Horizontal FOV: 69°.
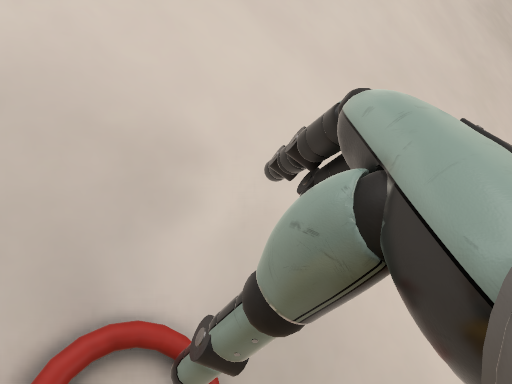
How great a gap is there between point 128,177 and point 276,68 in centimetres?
17.6

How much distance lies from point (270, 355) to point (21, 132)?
7.04 inches

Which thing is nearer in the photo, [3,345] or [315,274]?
[315,274]

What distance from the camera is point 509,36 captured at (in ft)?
2.862

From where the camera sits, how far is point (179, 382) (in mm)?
141

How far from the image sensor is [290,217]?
0.327 ft

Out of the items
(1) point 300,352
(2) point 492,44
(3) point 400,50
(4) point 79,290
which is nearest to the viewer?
(4) point 79,290

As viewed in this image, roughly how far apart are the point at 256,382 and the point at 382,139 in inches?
6.48

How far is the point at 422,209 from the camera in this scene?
7.1 cm

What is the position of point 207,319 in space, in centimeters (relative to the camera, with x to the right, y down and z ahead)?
(-1.8, 4.7, 13.7)

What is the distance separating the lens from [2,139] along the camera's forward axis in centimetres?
18.2

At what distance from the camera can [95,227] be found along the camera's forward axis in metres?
0.190

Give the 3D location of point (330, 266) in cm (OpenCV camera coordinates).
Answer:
(1.8, 1.8, 9.1)

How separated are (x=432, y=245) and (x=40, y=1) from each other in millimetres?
254

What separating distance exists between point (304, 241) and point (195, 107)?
186mm

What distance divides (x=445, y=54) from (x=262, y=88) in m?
0.418

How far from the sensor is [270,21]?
13.71 inches

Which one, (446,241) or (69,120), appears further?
(69,120)

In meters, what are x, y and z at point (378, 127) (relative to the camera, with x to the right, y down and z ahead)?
(0.033, -0.017, 0.100)

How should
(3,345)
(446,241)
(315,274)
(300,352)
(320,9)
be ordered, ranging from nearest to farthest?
(446,241) → (315,274) → (3,345) → (300,352) → (320,9)

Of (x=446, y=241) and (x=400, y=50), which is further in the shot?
(x=400, y=50)

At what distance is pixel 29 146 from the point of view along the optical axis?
18.7 centimetres

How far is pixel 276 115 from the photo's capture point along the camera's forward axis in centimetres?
30.1
